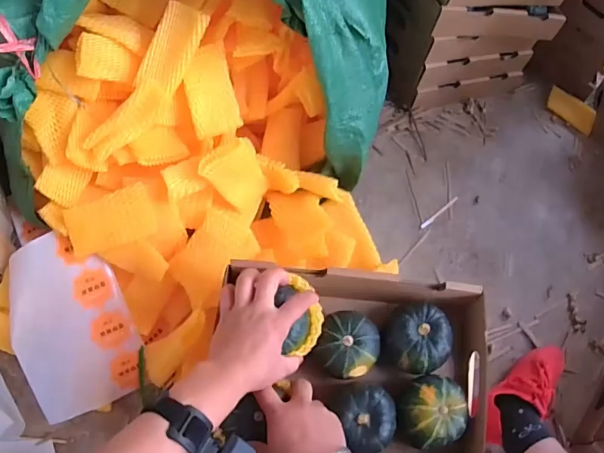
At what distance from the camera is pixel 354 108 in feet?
1.932

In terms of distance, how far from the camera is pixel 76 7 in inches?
18.92

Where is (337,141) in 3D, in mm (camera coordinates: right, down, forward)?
(48, -113, 608)

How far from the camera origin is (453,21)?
70.7cm

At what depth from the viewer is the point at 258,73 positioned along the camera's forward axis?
64.7cm

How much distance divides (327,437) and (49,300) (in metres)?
0.443

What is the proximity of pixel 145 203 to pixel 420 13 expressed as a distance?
55.4cm

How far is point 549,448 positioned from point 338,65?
545 millimetres

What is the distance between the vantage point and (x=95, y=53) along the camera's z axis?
527 mm

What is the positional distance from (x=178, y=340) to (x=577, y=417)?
0.688m

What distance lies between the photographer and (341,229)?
26.13 inches

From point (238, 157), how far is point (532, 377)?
529 mm

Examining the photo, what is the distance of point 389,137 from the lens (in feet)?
2.868

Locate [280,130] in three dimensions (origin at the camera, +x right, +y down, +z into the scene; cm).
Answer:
(-3.0, -14.5, 69.2)

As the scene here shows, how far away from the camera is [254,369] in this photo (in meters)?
0.416

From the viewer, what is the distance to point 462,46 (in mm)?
776

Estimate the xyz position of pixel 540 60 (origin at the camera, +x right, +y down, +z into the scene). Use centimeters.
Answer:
(54.9, -39.9, 91.7)

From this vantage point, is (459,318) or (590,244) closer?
(459,318)

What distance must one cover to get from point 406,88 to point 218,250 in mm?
524
